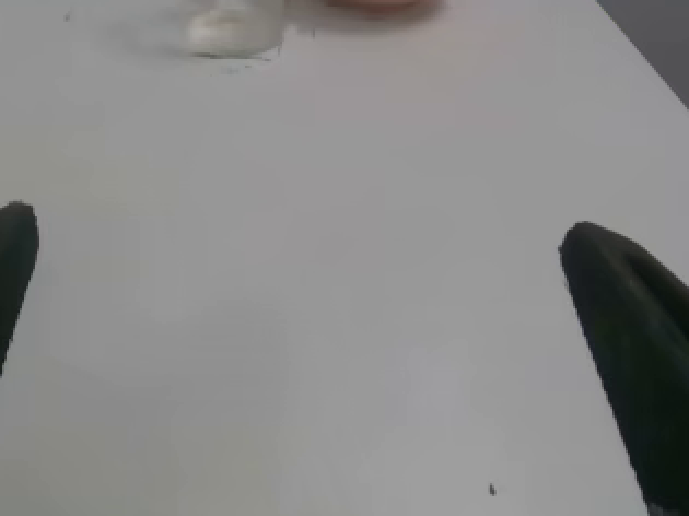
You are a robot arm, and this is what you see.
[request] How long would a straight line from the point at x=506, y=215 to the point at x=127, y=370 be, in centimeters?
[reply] 20.3 cm
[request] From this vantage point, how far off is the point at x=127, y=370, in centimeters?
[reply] 26.7 cm
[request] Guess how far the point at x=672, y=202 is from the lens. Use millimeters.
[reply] 395 mm
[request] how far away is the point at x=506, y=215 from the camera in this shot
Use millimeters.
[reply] 369 mm
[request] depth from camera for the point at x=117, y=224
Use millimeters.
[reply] 329 mm
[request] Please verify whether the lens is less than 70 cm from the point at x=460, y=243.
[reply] Yes
